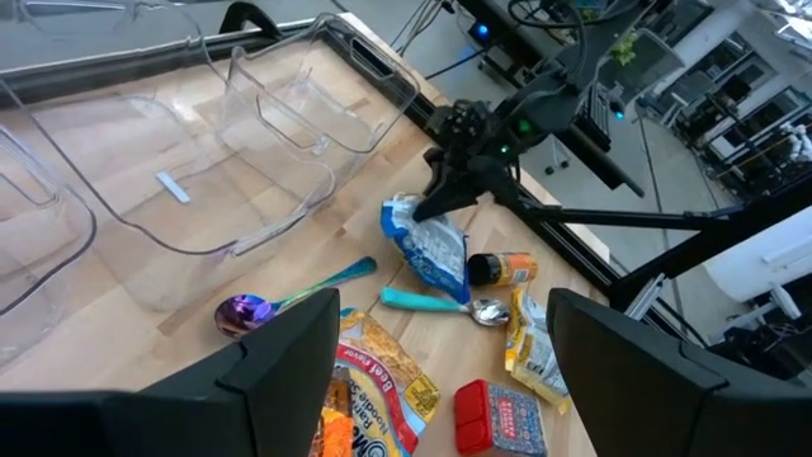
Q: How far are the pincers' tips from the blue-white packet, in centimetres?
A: 38.1cm
